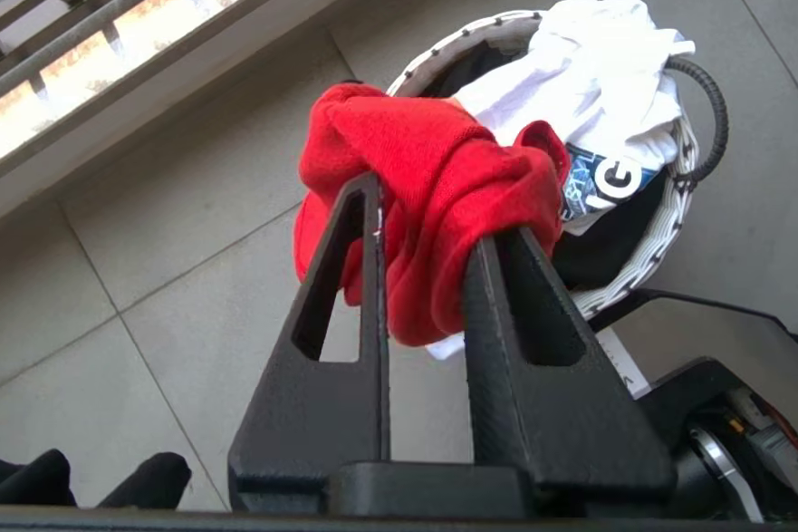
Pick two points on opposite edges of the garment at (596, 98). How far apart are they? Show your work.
Physical size ≈ 21.1 cm
Endpoints: (539, 28), (657, 172)
Apparent size = √((657 - 539)² + (172 - 28)²) = 186 px
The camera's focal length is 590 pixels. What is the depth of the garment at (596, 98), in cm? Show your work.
Distance = focal length · physical size / apparent size = 590 · 21.1 / 186 = 66.9 cm
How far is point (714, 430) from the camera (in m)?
0.83
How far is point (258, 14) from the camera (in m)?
0.91
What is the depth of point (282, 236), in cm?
111.7
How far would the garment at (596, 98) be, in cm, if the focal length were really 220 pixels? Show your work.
Distance = focal length · physical size / apparent size = 220 · 21.1 / 186 = 25.0 cm
